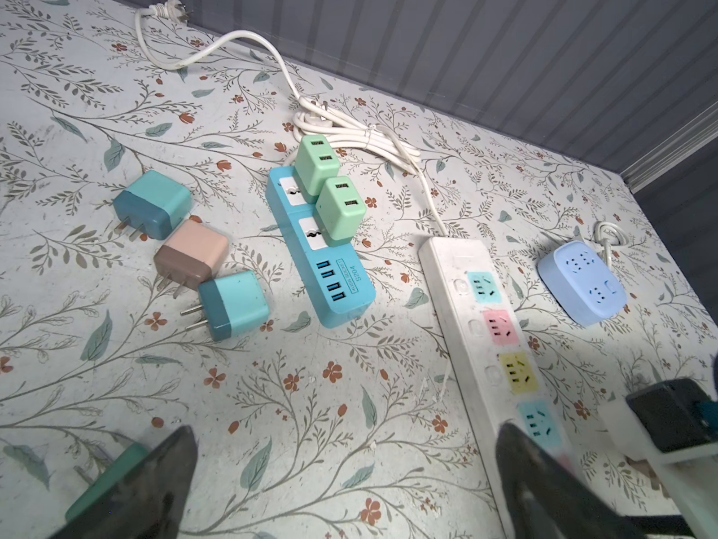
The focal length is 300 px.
Locate a white power strip and estimate the distance from the camera (centimetres).
(464, 299), 31 centimetres

